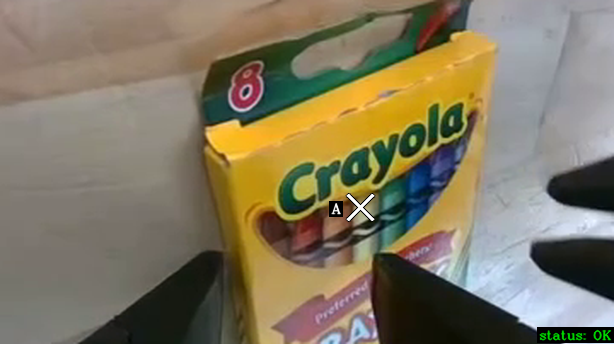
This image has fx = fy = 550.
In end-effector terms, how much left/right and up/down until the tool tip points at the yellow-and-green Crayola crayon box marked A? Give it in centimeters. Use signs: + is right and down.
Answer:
+1.3, -1.1
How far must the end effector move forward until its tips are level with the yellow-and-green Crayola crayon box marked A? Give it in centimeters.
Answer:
0.8
